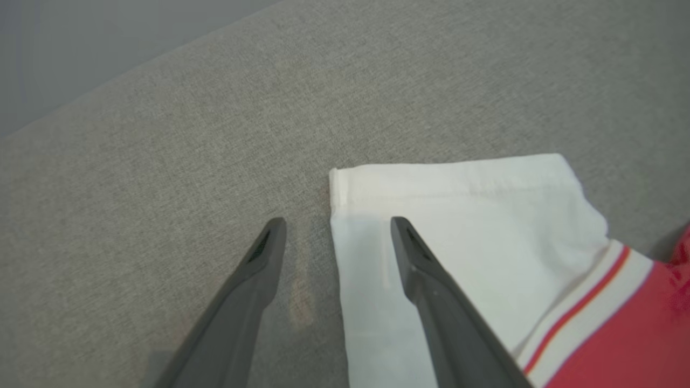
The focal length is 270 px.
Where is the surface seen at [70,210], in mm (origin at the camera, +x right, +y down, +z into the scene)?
(-145, 13, 134)

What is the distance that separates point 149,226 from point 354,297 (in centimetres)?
10.8

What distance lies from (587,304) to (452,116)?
11.1 centimetres

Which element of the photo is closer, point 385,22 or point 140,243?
point 140,243

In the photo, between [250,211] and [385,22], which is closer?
[250,211]

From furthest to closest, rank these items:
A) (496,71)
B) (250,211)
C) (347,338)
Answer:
1. (496,71)
2. (250,211)
3. (347,338)

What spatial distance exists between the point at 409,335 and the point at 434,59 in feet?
0.523

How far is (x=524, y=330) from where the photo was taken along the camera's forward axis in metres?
0.110

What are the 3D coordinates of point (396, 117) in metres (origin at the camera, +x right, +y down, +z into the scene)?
(0.030, -0.040, 0.153)

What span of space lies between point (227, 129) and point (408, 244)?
0.120m

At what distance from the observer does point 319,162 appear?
0.467ft

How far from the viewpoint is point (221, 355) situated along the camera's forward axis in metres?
0.058

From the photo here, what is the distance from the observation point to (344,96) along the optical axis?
0.158m

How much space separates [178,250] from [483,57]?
21.1cm

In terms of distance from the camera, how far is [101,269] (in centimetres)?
12.4

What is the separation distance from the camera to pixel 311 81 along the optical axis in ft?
0.531

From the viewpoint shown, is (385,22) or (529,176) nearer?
(529,176)

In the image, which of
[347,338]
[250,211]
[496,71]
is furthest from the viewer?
[496,71]

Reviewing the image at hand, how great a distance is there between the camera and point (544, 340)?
0.110 metres

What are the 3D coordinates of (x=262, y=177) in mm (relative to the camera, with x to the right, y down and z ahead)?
(-43, -5, 140)

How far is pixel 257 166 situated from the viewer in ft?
0.466

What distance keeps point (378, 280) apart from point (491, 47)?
0.169 m

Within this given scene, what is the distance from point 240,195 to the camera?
0.136 m
